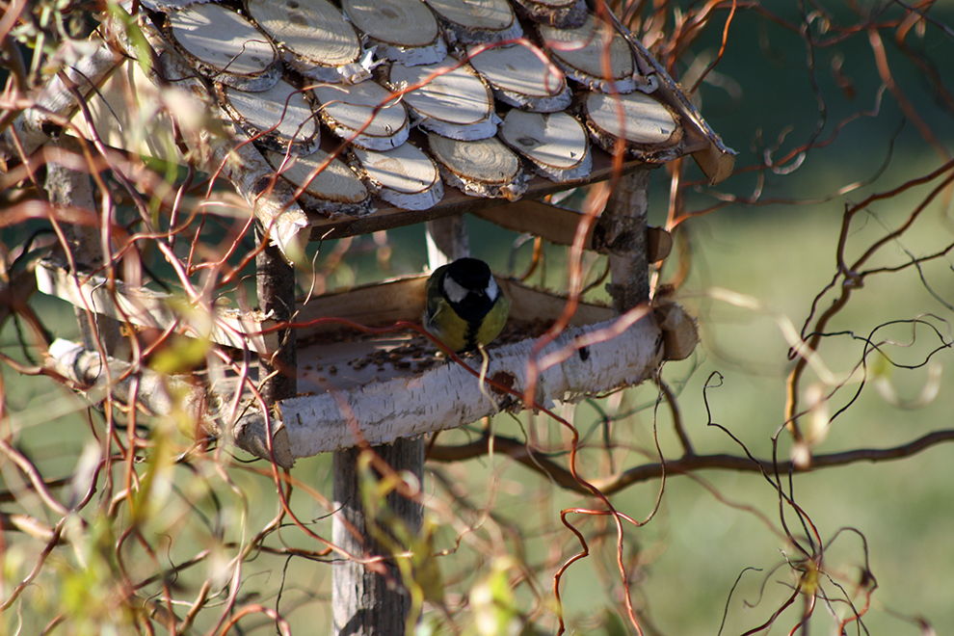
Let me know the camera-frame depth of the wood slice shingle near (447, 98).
Approximately 918 millimetres.
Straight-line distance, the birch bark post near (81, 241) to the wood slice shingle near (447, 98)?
Roughly 297 millimetres in a straight line.
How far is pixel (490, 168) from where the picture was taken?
Somewhere near 892 millimetres.
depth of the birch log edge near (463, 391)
That's 924 millimetres.
